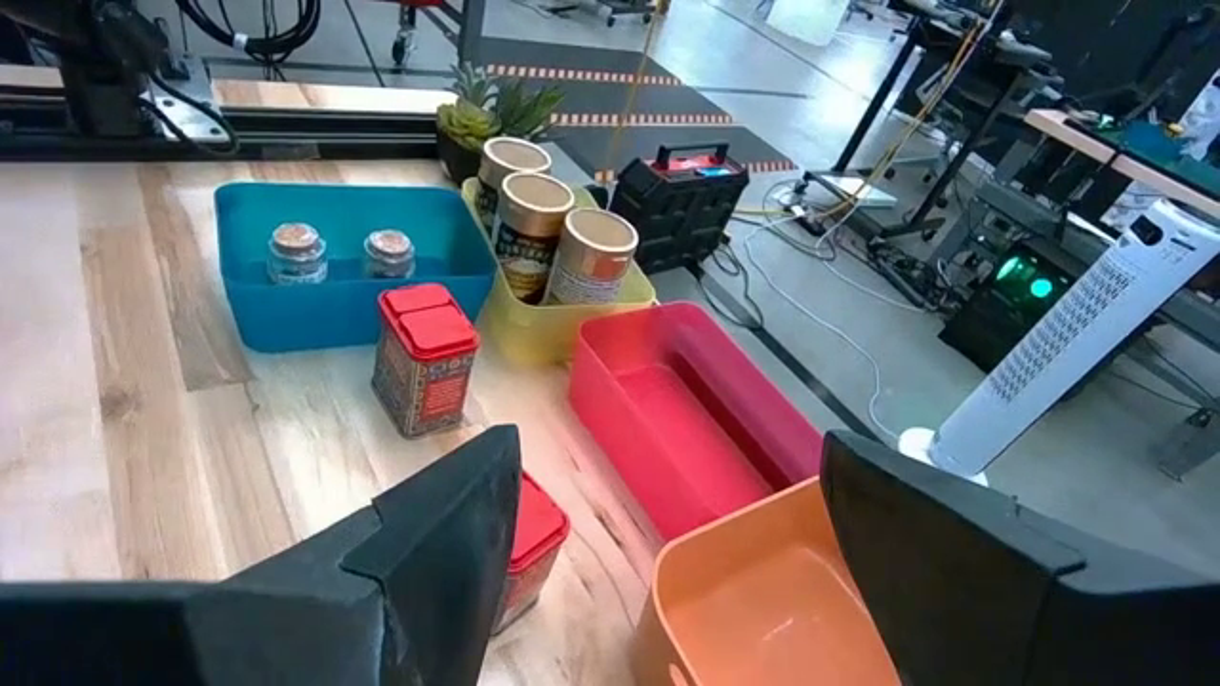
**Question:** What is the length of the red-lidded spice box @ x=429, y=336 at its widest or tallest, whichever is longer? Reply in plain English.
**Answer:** Somewhere around 10.1cm.

